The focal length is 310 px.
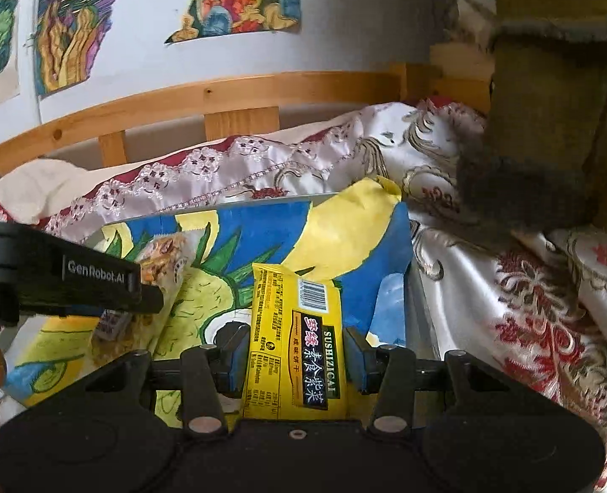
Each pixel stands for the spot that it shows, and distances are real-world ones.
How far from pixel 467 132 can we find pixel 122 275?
0.322 metres

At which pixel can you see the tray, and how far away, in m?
[417, 304], 0.170 m

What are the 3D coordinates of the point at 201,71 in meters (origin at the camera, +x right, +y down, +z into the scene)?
(-0.177, -0.307, 0.471)

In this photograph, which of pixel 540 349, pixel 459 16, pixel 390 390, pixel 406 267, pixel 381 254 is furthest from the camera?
pixel 459 16

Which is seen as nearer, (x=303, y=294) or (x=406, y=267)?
(x=303, y=294)

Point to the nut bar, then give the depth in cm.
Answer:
(159, 270), 21.0 cm

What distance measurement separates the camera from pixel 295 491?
39mm

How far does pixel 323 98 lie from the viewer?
471mm

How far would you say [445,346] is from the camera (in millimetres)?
174

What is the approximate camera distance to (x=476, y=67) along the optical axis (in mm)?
342

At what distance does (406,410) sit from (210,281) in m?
0.233

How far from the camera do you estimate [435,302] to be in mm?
195

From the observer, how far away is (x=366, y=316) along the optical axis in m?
0.196

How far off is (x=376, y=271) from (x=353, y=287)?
0.020 m

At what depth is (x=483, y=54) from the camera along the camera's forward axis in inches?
12.06

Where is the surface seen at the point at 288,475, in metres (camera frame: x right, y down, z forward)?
(-0.002, 0.038, 0.042)

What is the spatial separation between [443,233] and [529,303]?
0.085 metres

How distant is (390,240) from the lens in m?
0.230

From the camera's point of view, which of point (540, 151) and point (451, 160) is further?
point (451, 160)
